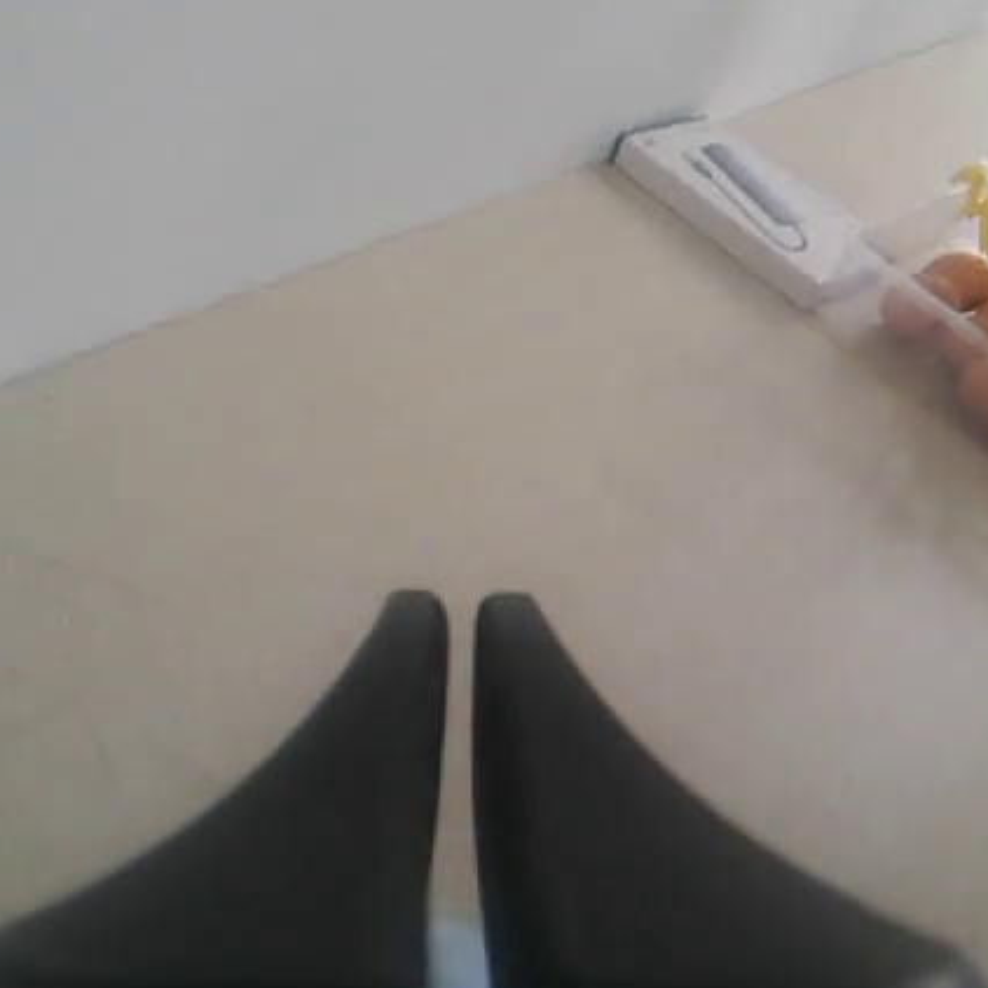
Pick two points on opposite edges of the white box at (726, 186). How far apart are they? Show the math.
Physical size ~ 18.6 cm
Edge pixels: (649, 129), (855, 283)
Apparent size = sqrt((855 - 649)**2 + (283 - 129)**2) = 257 px
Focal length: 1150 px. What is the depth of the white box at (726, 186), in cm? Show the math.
Depth = focal length * physical size / apparent size = 1150 * 18.6 / 257 = 83.2 cm
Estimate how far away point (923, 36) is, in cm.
118.5
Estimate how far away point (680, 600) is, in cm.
54.5
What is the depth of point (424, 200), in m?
0.682
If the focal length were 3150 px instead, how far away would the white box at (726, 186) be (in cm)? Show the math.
Depth = focal length * physical size / apparent size = 3150 * 18.6 / 257 = 228.0 cm
